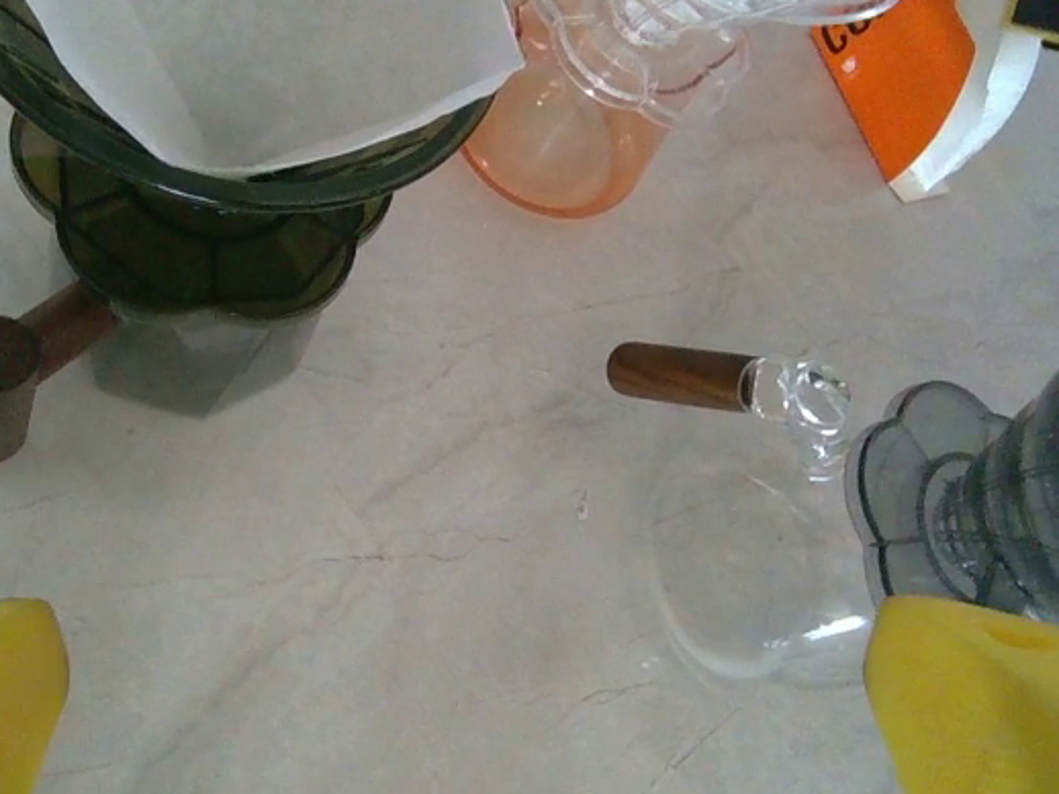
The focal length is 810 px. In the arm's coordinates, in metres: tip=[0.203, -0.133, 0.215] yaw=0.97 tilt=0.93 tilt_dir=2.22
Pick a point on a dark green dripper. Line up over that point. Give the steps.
Dark green dripper: pixel (185, 193)
Where the gripper would land: (222, 669)
Offset right in the picture ≈ -0.037 m
Offset up in the picture ≈ 0.070 m
Picture right, in the arm's axes = (cos(yaw), sin(yaw)) = (cos(0.97), sin(0.97)) = (0.565, 0.825)
Picture up, in the arm's axes = (-sin(yaw), cos(yaw)) = (-0.825, 0.565)
Move = offset right × picture right + offset up × picture up = -0.037 × (0.565, 0.825) + 0.070 × (-0.825, 0.565) = (-0.079, 0.009) m
Target = tip + move = (0.203, -0.133) + (-0.079, 0.009) = (0.124, -0.124) m
Length of the move = √((-0.079)² + 0.009²) = 0.080 m
Lined up already (within 0.02 m)? 0.080 ≥ 0.02, so no
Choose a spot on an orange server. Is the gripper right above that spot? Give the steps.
Orange server: pixel (561, 131)
Where the gripper would land: (222, 669)
Offset right in the picture ≈ 0.133 m
Offset up in the picture ≈ 0.244 m
Picture right, in the arm's axes = (cos(yaw), sin(yaw)) = (cos(0.97), sin(0.97)) = (0.565, 0.825)
Picture up, in the arm's axes = (-sin(yaw), cos(yaw)) = (-0.825, 0.565)
Move = offset right × picture right + offset up × picture up = 0.133 × (0.565, 0.825) + 0.244 × (-0.825, 0.565) = (-0.126, 0.248) m
Target = tip + move = (0.203, -0.133) + (-0.126, 0.248) = (0.077, 0.115) m
Length of the move = √((-0.126)² + 0.248²) = 0.278 m
Lined up (within 0.02 m)? 0.278 ≥ 0.02, so no
